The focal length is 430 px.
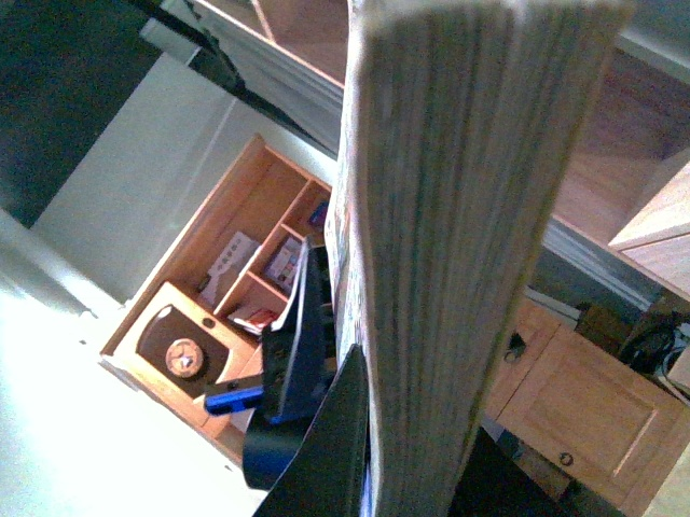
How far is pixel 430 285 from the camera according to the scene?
60 millimetres

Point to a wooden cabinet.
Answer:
(582, 409)

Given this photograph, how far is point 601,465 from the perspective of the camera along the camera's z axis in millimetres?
1327

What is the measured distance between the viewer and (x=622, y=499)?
1305 millimetres

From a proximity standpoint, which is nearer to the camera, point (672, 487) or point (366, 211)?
point (366, 211)

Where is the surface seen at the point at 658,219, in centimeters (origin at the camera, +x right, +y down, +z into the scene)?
(40.8, -5.8, 55.3)

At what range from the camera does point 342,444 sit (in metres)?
0.067

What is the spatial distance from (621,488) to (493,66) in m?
1.671

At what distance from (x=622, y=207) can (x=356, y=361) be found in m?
0.732

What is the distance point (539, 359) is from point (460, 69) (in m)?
1.524

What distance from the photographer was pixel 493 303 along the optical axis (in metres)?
0.061

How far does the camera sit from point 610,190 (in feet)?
2.219

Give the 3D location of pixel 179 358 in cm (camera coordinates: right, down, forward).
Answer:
(-70.0, 40.2, 181.0)

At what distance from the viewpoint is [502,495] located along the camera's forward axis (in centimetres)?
5.8

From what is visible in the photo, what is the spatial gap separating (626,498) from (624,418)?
0.235 metres

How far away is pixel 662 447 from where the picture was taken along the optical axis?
1.310 m

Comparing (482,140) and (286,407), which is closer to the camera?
(482,140)

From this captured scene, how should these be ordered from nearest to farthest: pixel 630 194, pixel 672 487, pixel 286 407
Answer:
1. pixel 286 407
2. pixel 630 194
3. pixel 672 487
